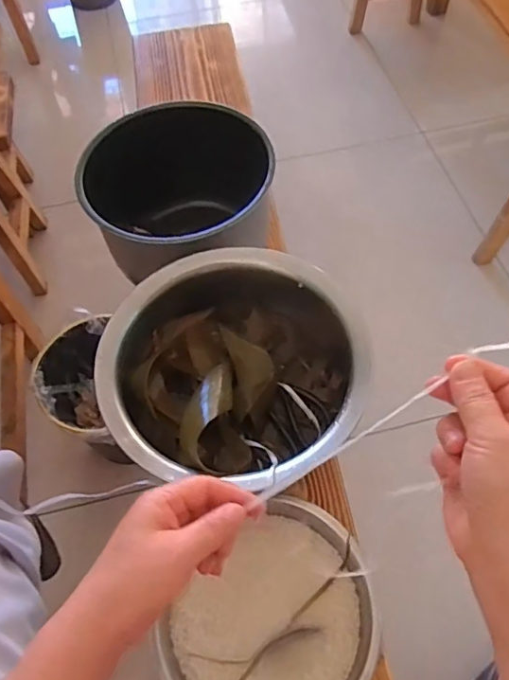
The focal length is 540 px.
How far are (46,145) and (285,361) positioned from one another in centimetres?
147.2

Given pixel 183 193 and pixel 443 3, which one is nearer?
pixel 183 193

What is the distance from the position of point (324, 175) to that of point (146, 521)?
124.8 centimetres

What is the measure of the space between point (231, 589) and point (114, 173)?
48.8cm

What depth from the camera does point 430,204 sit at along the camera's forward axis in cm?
135.8

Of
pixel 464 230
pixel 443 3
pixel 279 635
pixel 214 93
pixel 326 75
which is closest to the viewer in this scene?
pixel 279 635

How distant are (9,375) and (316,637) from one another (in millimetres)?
728

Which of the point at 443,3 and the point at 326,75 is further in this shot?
the point at 326,75

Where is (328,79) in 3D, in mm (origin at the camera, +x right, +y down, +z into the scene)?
(265, -930, 1925)

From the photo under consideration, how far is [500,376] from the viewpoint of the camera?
33.4cm

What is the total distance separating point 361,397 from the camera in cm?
50.7

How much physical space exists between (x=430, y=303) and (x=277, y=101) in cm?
94.6

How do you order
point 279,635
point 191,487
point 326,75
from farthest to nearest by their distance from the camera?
1. point 326,75
2. point 279,635
3. point 191,487

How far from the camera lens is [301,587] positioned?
0.502 metres

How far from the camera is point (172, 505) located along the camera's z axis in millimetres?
357

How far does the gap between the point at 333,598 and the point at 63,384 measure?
63.2cm

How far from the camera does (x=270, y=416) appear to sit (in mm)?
580

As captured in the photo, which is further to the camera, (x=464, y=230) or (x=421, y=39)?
(x=421, y=39)

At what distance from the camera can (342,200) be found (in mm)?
1399

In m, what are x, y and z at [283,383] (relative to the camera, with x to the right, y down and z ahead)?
(0.031, 0.046, 0.581)

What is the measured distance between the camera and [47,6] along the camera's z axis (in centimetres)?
207.8

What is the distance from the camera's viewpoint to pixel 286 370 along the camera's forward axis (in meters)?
0.603

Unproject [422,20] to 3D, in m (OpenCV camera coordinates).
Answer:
(0.518, -0.985, 1.665)
